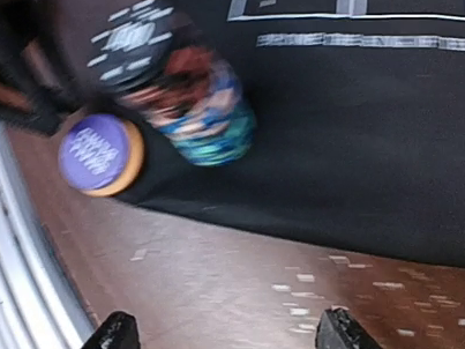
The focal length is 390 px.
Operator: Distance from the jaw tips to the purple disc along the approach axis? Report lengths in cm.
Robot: 13.9cm
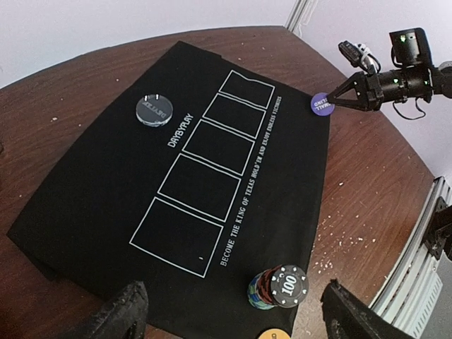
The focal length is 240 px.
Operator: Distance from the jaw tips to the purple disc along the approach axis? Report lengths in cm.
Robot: 38.8cm
